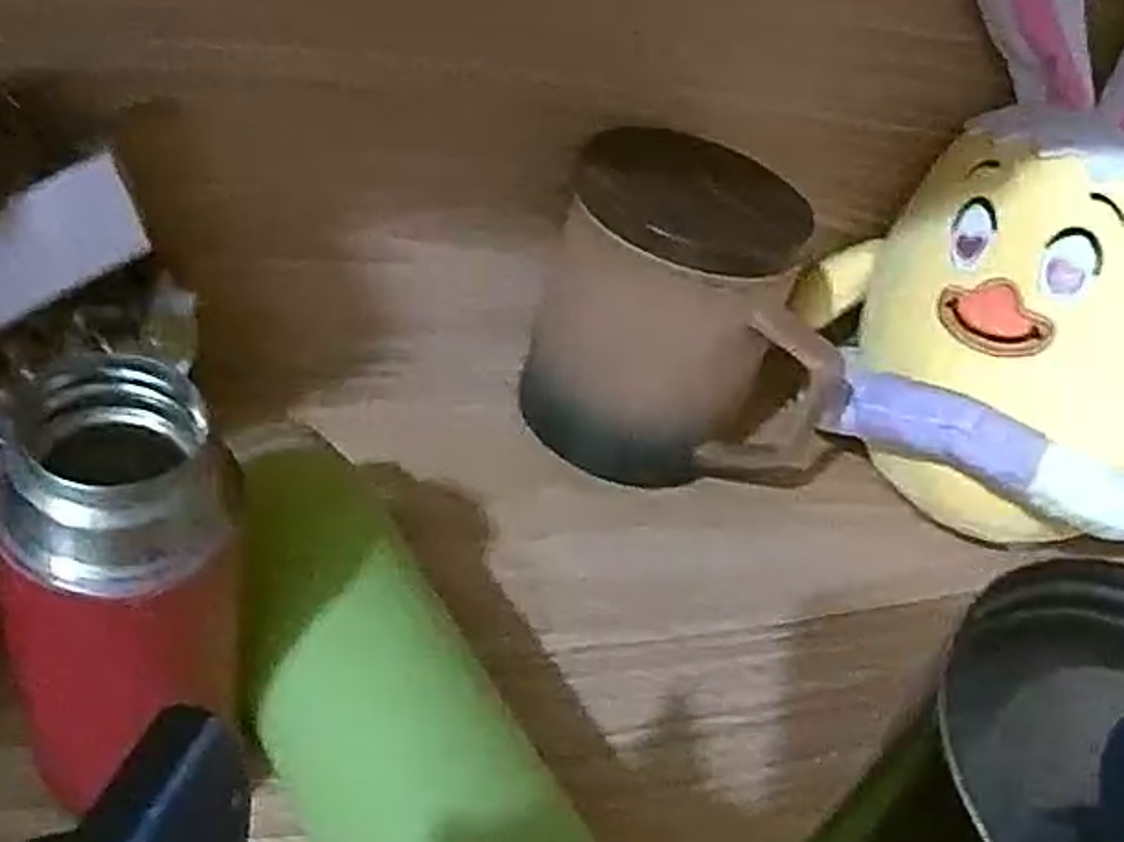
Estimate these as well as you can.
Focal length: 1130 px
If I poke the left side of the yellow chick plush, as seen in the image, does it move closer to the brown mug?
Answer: no
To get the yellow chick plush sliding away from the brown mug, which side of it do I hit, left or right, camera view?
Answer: left
